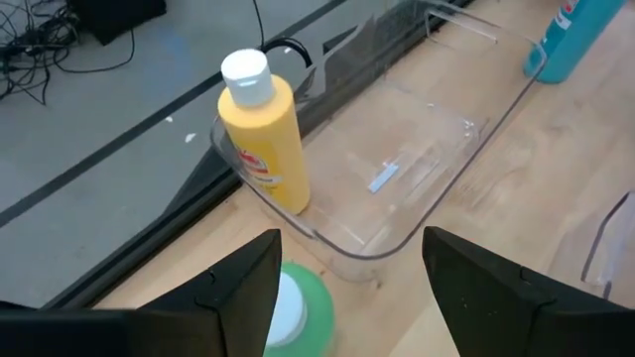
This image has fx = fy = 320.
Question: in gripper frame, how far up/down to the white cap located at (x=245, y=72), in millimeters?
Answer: For the arm to point straight at the white cap located at (x=245, y=72), its up/down shift in the end effector's frame is 51mm up.

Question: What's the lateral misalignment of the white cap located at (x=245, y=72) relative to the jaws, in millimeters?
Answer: Looks like 54mm to the left.

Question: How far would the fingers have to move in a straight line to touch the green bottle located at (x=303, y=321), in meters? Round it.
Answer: The fingertips are 0.04m from the green bottle located at (x=303, y=321).

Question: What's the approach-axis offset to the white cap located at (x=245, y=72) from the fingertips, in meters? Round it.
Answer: Approximately 0.10m.

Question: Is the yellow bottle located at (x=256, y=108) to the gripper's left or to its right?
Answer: Left, I think.

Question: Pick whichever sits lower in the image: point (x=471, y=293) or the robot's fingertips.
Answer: In the image, point (x=471, y=293) appears lower than the robot's fingertips.

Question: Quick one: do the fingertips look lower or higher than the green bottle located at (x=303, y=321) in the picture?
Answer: The fingertips are higher in the picture.

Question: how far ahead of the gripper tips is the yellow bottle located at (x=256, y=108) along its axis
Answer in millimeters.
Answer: 111mm more.

